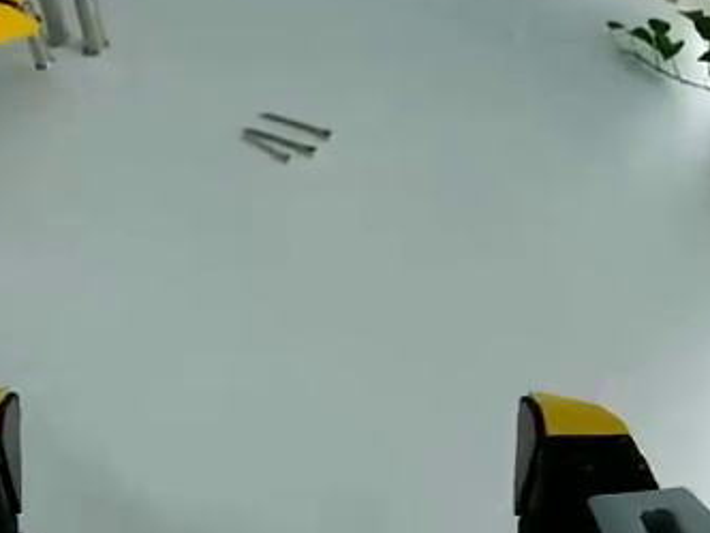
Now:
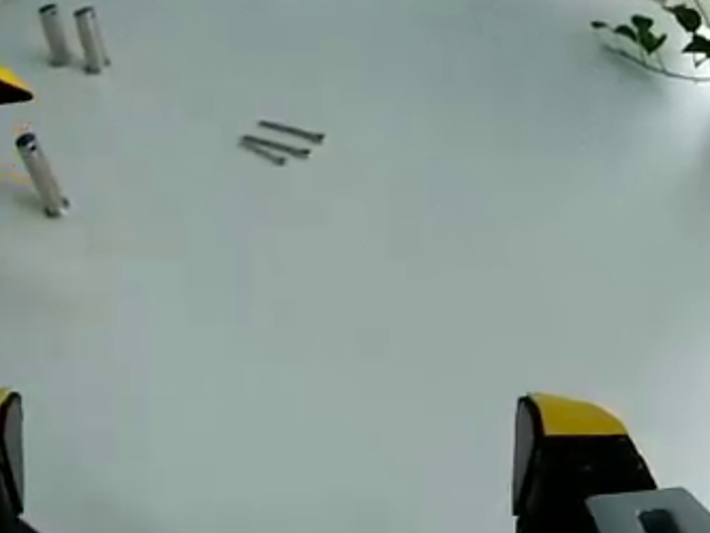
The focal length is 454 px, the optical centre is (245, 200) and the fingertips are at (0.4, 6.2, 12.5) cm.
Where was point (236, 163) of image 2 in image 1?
[238, 157]
